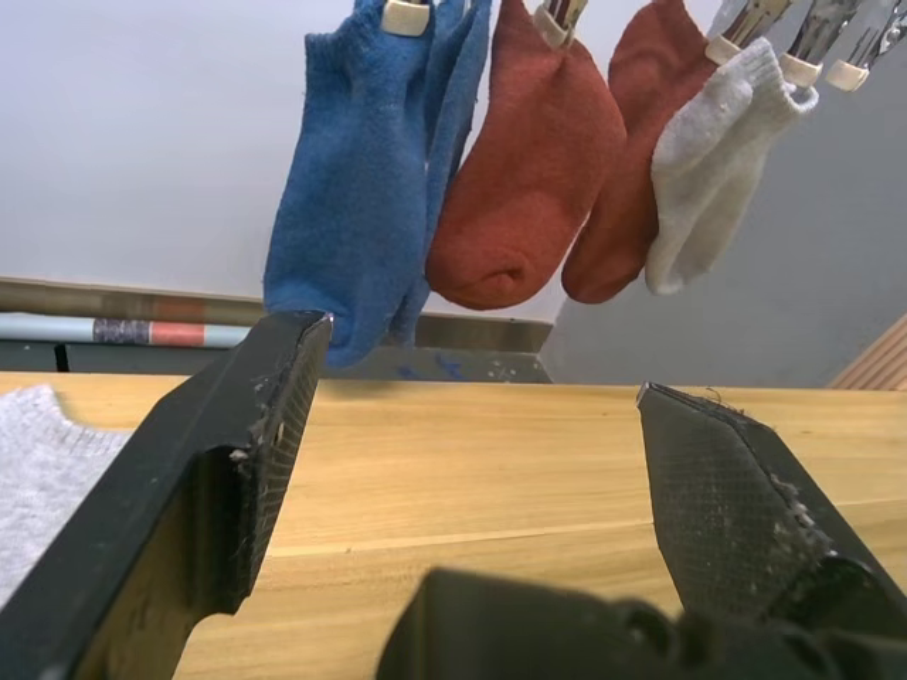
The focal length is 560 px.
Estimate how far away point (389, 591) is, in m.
0.26
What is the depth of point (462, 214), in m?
0.29
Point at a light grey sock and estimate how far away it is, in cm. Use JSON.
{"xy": [713, 148], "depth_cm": 30.2}
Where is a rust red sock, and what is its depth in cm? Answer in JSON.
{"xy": [527, 184], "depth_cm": 28.7}
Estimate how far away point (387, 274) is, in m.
0.28
